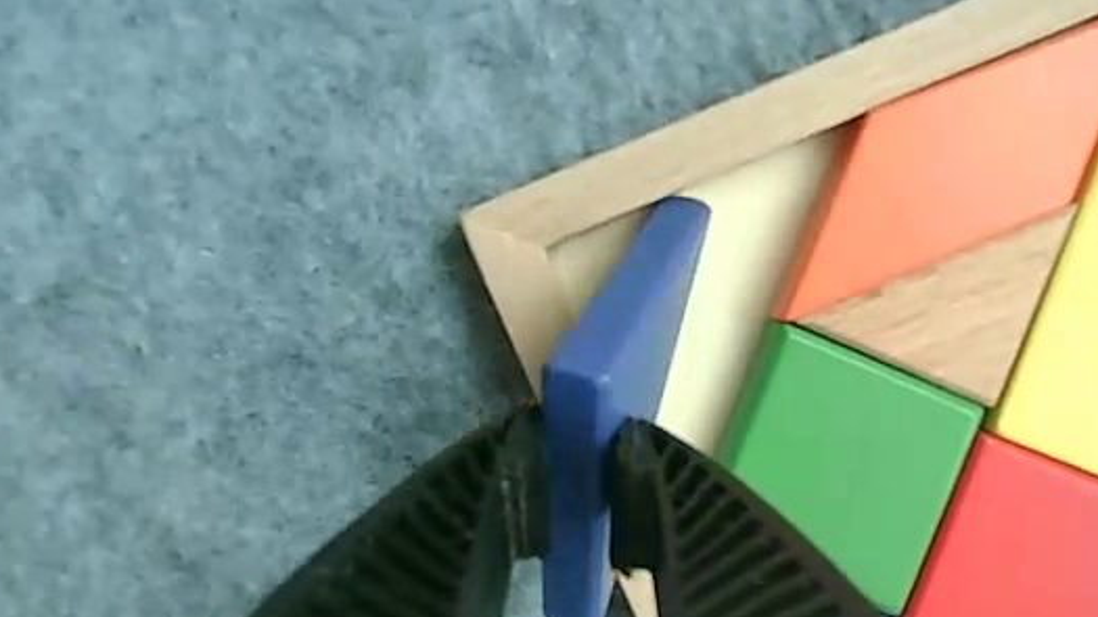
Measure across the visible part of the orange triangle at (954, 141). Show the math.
Real size: about 2.6 cm
Edge pixels: (933, 87), (995, 240)
Apparent size = sqrt((995 - 933)^2 + (240 - 87)^2) = 165 px
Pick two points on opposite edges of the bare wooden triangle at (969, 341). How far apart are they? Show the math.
Real size: about 2.4 cm
Edge pixels: (937, 264), (995, 403)
Apparent size = sqrt((995 - 937)^2 + (403 - 264)^2) = 151 px
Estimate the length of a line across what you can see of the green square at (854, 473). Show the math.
Real size: about 3.5 cm
Edge pixels: (732, 422), (942, 511)
Apparent size = sqrt((942 - 732)^2 + (511 - 422)^2) = 228 px
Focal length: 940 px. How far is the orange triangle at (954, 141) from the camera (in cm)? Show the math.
Depth = focal length * real size / apparent size = 940 * 2.6 / 165 = 14.8 cm
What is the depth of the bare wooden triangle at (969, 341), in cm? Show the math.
Depth = focal length * real size / apparent size = 940 * 2.4 / 151 = 14.9 cm
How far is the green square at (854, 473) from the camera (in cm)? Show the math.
Depth = focal length * real size / apparent size = 940 * 3.5 / 228 = 14.4 cm
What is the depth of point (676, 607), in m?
0.091
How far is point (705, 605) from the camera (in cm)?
9.1
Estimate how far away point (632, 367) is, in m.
0.122
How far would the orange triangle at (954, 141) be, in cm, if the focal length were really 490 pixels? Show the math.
Depth = focal length * real size / apparent size = 490 * 2.6 / 165 = 7.7 cm
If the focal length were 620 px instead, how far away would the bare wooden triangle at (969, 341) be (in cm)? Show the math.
Depth = focal length * real size / apparent size = 620 * 2.4 / 151 = 9.9 cm
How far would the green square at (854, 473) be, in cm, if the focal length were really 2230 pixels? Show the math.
Depth = focal length * real size / apparent size = 2230 * 3.5 / 228 = 34.2 cm
